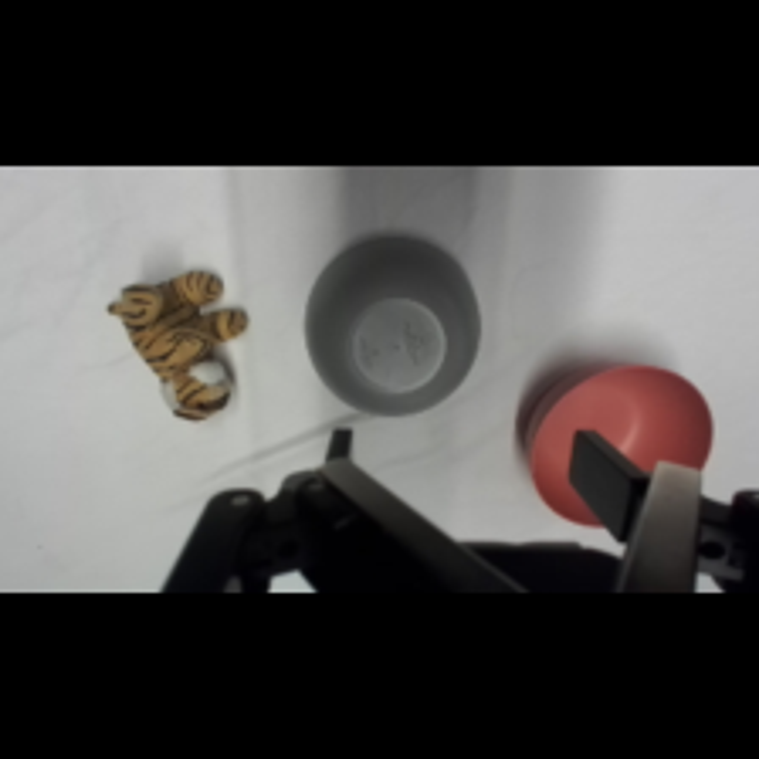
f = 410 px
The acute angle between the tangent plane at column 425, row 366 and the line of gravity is 86°.
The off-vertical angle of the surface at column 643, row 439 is 56°.
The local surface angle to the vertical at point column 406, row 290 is 63°.
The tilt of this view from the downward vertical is 18°.
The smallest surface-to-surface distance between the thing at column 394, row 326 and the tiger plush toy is 63 millimeters.
